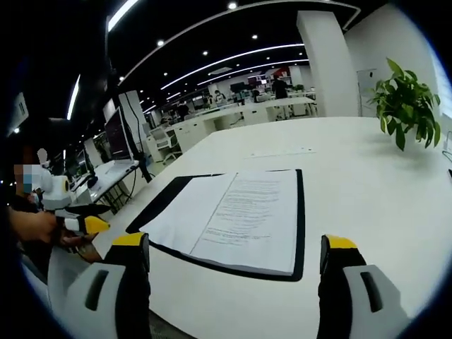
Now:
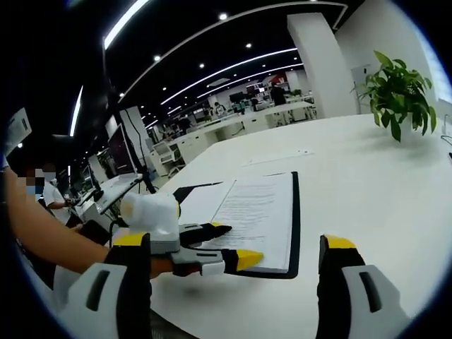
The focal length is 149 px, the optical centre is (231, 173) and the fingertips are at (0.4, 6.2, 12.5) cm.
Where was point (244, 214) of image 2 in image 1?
[247, 211]
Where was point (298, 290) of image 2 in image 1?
[301, 292]
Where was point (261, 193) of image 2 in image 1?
[265, 190]
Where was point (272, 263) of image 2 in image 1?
[277, 265]
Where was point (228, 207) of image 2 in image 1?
[230, 202]
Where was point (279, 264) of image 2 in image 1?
[284, 266]
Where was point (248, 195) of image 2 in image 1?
[251, 191]
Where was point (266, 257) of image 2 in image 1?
[271, 258]
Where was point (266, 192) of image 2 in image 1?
[270, 189]
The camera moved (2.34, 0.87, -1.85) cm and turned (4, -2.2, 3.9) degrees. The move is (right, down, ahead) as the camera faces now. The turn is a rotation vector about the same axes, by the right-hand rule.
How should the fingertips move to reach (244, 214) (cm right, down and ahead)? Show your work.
Same point in image 1: (247, 211)
Lens distortion: small
With the camera's turn undone = (247, 211) rotated by (-4, 2.2, -3.9) degrees = (256, 221)
Parallax in x = 256 - 244 = 12 px
Pixels from centre = 256 - 231 = 25 px
Depth = (focal length × move right - pixels from centre × move ahead) / parallax = (149 × 2.34 - 25 × (-1.85)) / 12 = (348.66 - (-46.25)) / 12 = 394.91 / 12 = 32.9 cm
Right of the camera ≈ 2.9 cm
Down from the camera ≈ 9.3 cm
Offset = (right, down, depth) - fingertips = (2.9, 9.3, 32.9) - (0.4, 6.2, 12.5) = (2.5, 3.1, 20.4) cm
Between the fingers? no
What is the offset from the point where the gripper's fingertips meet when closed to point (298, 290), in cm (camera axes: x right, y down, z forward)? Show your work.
Same point in image 1: (301, 292)
Lens distortion: too large to triangulate
Depth ≈ 14.3 cm
Right of the camera ≈ 9.2 cm
Down from the camera ≈ 16.3 cm
Offset = (right, down, depth) - fingertips = (9.2, 16.3, 14.3) - (0.4, 6.2, 12.5) = (8.8, 10.1, 1.8) cm
Between the fingers? no
